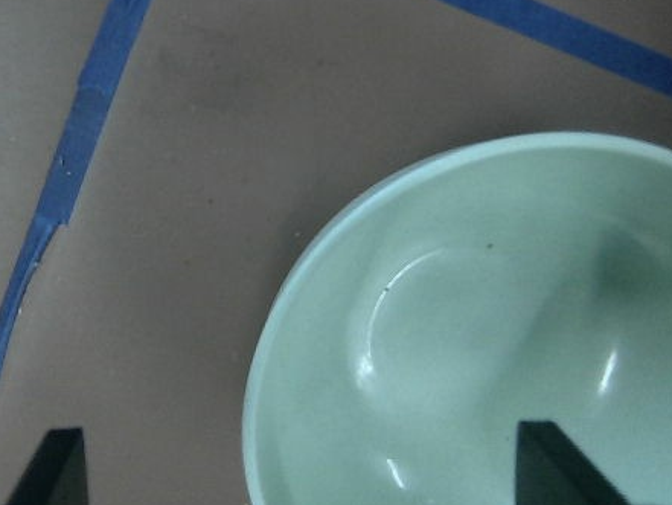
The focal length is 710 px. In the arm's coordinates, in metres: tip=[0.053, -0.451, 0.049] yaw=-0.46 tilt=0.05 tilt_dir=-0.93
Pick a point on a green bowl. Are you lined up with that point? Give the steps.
Green bowl: pixel (540, 275)
Where the gripper would land: (287, 402)
Gap right in the picture ~ 0.075 m
Gap up in the picture ~ 0.024 m
Picture right, in the arm's axes = (cos(yaw), sin(yaw)) = (cos(-0.46), sin(-0.46)) = (0.896, -0.444)
Picture up, in the arm's axes = (-sin(yaw), cos(yaw)) = (0.444, 0.896)
Move = gap right * picture right + gap up * picture up = 0.075 * (0.896, -0.444) + 0.024 * (0.444, 0.896) = (0.078, -0.012) m
Target = tip + move = (0.053, -0.451) + (0.078, -0.012) = (0.131, -0.463) m
Length of the move = sqrt(0.078**2 + (-0.012)**2) = 0.079 m
Lined up (within 0.02 m)? 0.079 >= 0.02, so no
